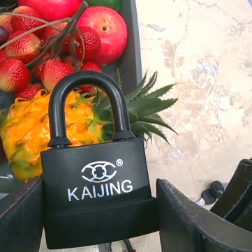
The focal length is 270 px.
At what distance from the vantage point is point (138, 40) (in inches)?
14.84

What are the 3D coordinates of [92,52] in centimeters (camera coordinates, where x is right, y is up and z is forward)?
(-3.8, 8.5, 32.0)

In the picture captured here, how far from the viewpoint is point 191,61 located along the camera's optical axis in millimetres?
497

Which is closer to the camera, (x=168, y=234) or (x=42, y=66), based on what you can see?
(x=168, y=234)

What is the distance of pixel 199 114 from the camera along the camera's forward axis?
0.459 metres

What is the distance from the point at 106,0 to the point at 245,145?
32.8cm

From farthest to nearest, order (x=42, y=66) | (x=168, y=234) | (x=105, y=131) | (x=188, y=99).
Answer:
(x=188, y=99)
(x=42, y=66)
(x=105, y=131)
(x=168, y=234)

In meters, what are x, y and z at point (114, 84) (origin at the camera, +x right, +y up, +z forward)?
(-0.006, 0.022, 0.145)

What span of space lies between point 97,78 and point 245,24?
56.8 cm

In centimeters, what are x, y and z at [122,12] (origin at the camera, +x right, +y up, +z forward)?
(-0.5, 16.7, 40.9)

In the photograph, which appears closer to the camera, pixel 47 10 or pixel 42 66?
pixel 42 66

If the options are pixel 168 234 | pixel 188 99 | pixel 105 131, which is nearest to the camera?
pixel 168 234

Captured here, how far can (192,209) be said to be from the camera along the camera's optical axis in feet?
0.327

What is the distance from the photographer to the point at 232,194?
0.159 metres

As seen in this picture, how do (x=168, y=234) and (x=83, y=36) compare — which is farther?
(x=83, y=36)

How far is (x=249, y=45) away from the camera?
0.582m

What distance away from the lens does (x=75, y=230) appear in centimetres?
12.2

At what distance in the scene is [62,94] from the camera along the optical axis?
0.462ft

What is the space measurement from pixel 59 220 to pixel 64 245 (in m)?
0.012

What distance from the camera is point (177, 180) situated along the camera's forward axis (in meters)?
0.398

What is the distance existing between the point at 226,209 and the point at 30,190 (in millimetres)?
108

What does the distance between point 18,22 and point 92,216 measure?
0.894 ft

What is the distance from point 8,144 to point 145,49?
0.296m
